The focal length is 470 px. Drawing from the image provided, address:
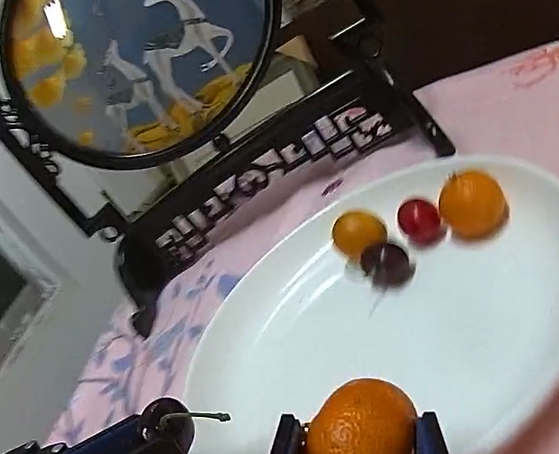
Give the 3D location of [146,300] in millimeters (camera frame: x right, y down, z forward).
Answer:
(-158, 81, 528)

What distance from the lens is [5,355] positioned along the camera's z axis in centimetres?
120.1

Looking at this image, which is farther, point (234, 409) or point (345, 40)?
point (345, 40)

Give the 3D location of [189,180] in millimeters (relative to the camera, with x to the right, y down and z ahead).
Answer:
(-98, -52, 501)

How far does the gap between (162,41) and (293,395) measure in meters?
0.358

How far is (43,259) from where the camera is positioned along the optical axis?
1304mm

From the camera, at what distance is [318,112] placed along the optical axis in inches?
18.08

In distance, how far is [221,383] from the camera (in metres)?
0.291

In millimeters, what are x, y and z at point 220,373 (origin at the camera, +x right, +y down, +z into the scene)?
(-41, 95, 297)

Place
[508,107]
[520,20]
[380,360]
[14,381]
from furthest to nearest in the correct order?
[14,381], [520,20], [508,107], [380,360]

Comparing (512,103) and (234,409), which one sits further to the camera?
(512,103)

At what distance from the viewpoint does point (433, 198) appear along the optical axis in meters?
0.309

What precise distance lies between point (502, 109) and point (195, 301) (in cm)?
35.3

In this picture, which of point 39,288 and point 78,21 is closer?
point 78,21

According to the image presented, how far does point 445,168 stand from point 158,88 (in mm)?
300

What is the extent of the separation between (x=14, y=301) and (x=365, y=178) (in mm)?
1267

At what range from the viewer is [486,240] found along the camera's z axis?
258 millimetres

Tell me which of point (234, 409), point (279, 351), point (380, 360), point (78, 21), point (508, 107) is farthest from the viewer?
point (78, 21)

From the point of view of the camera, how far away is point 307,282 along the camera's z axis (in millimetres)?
343

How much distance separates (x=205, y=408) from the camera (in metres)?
0.269

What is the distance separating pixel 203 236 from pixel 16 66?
0.995 feet

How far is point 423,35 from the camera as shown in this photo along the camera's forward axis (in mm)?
1014

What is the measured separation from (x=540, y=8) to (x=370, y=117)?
70.7 cm
